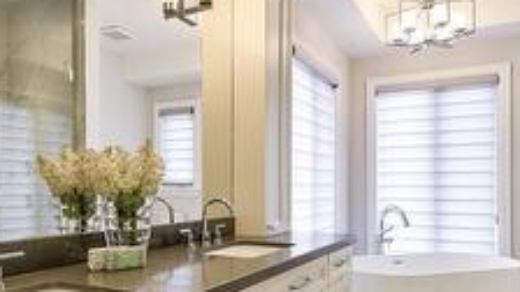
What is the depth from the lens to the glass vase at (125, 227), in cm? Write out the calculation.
Edge pixels: (104, 227), (151, 227)
Physical size parallel to the image plane: about 17.4 cm
Size in the image = 151 - 104 = 47 px
Focal length: about 500 px
Distance from the camera = focal length * physical size / size in the image = 500 * 17.4 / 47 = 185.1 cm
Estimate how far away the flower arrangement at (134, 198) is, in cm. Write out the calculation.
Edge pixels: (125, 148), (133, 244)
Physical size parallel to the image plane: about 35.0 cm
Size in the image = sqrt((133 - 125)^2 + (244 - 148)^2) = 96 px
Distance from the camera = focal length * physical size / size in the image = 500 * 35.0 / 96 = 182.3 cm
